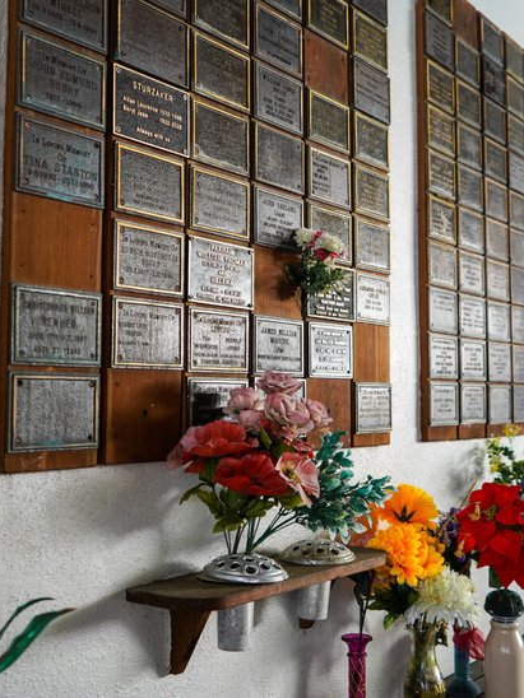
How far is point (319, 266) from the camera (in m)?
1.886
